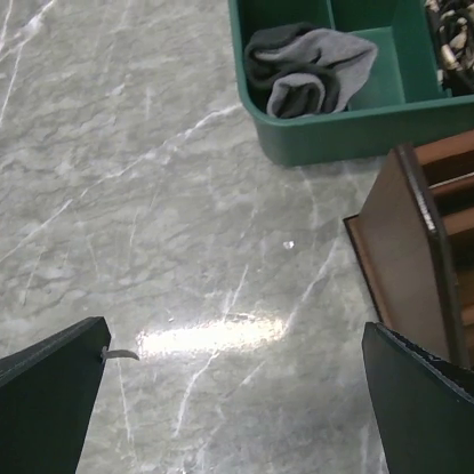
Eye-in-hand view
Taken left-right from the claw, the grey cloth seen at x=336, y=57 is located 54 mm right.
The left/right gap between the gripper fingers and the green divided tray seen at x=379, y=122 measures 81 mm right.
